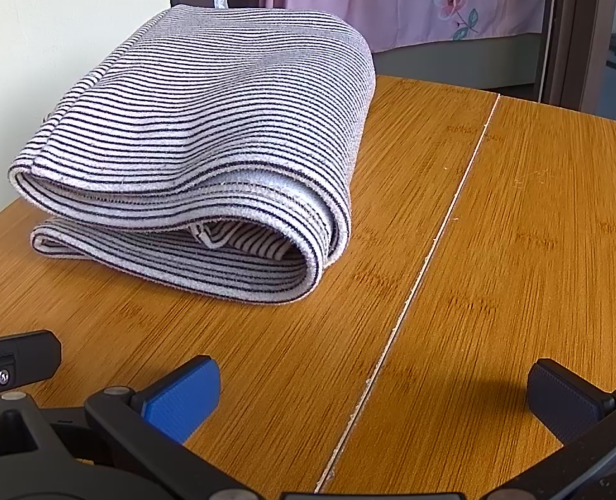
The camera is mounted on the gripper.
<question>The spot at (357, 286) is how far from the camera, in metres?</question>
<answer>about 0.201 m</answer>
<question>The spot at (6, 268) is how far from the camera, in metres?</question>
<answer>about 0.211 m</answer>
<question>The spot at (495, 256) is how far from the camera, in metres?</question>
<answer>about 0.212 m</answer>
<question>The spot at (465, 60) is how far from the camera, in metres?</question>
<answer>about 1.414 m</answer>
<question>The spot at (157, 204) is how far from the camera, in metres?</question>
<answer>about 0.172 m</answer>
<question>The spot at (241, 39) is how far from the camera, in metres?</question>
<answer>about 0.265 m</answer>
